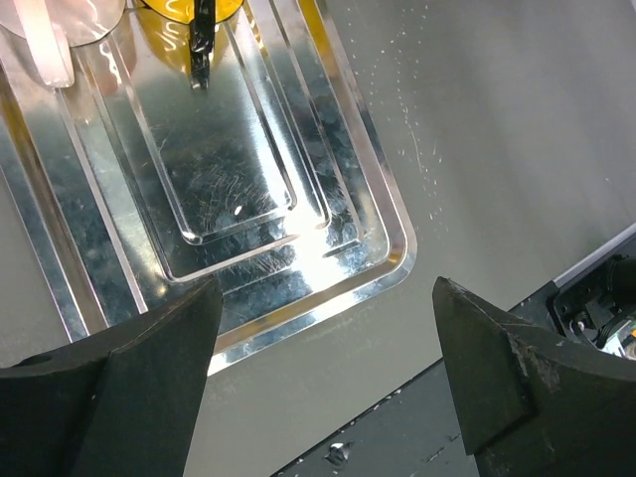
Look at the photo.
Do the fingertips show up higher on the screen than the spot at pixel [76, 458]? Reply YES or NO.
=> YES
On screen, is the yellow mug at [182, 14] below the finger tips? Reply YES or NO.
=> NO
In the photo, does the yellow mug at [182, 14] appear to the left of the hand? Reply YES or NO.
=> YES
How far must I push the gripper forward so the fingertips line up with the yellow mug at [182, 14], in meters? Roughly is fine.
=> 0.23 meters
